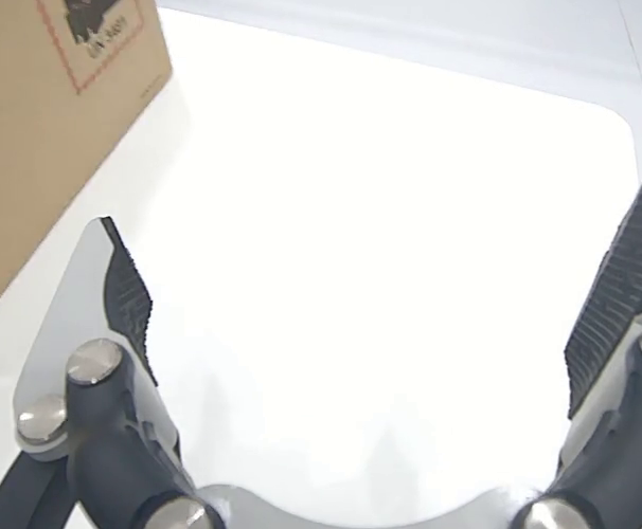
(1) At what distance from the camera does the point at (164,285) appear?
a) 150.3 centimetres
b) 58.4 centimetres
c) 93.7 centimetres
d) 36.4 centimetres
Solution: d)
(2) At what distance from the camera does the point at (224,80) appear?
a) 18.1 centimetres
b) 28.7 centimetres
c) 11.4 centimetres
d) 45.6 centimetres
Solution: d)
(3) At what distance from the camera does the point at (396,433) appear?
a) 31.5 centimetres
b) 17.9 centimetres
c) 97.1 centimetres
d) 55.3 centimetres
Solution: a)
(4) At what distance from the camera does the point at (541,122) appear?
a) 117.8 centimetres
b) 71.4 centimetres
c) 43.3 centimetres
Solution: c)
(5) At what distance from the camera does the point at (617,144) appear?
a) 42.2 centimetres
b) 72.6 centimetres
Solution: a)
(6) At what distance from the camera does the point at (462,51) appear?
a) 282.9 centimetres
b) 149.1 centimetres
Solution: b)
